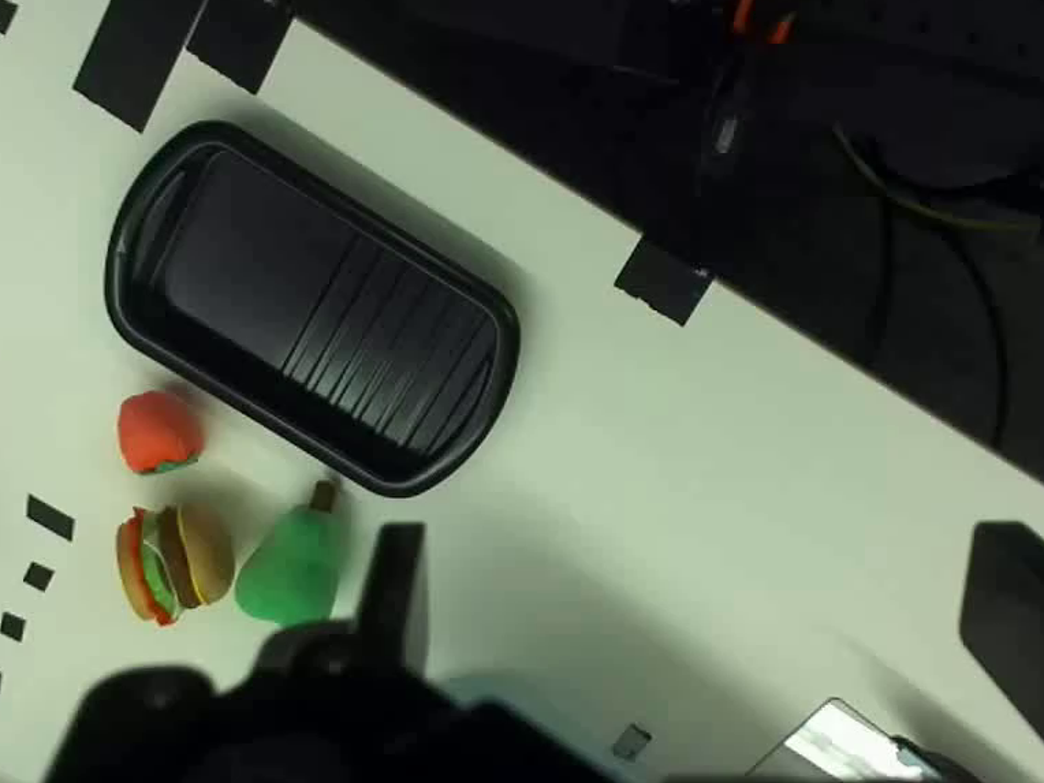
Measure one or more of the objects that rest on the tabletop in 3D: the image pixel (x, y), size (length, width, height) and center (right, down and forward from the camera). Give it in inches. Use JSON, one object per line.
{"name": "black rectangular tray", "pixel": [254, 280], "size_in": [10.3, 6.1, 0.9], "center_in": [-5.3, -1.9, 25.1]}
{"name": "red toy tomato", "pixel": [157, 432], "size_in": [1.9, 1.9, 1.8], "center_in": [-9.2, 0.9, 26.0]}
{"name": "toy hamburger", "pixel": [172, 562], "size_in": [2.9, 2.1, 2.6], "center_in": [-9.1, 4.3, 26.5]}

